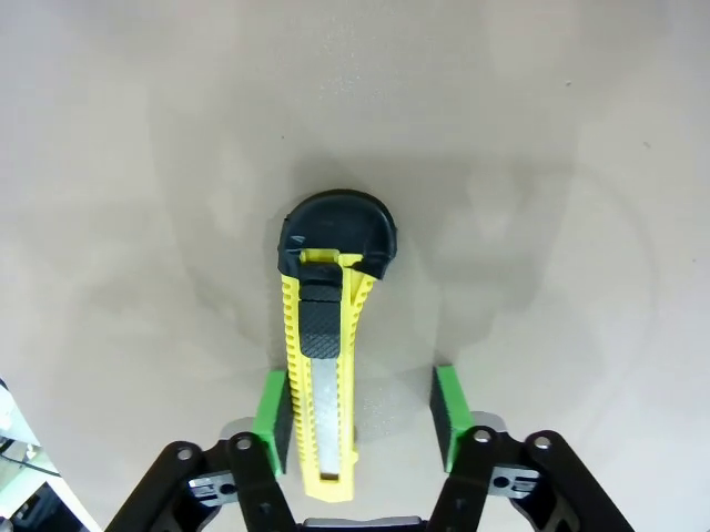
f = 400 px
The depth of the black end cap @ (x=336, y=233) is 4.9 inches.
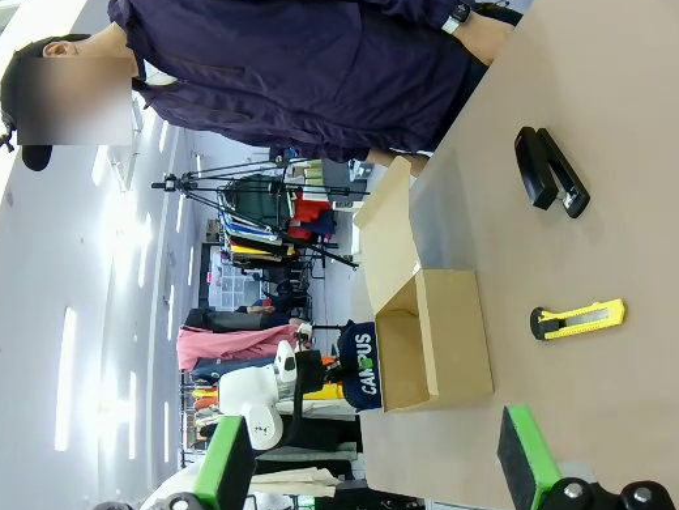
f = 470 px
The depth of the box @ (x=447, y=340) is 23.3 inches.
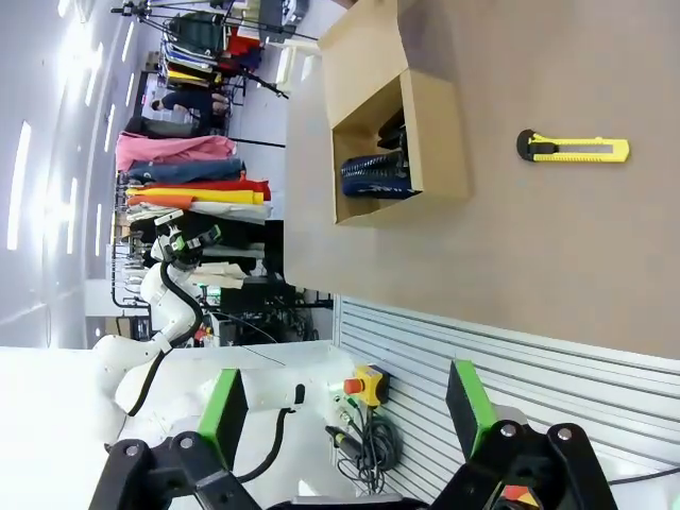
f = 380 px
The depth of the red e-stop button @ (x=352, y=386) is 34.9 inches.
